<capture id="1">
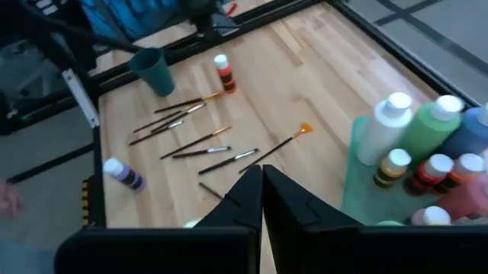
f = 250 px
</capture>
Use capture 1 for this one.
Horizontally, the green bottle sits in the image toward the right.
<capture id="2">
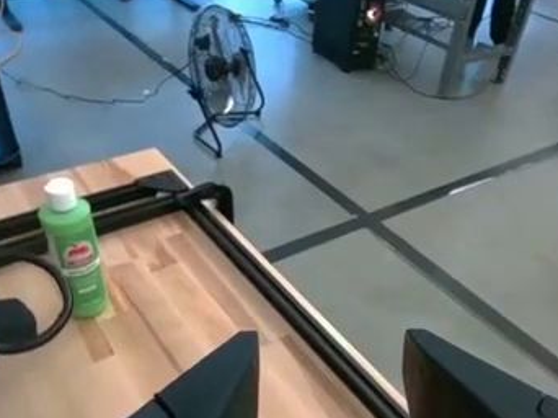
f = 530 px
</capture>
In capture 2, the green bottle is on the left.
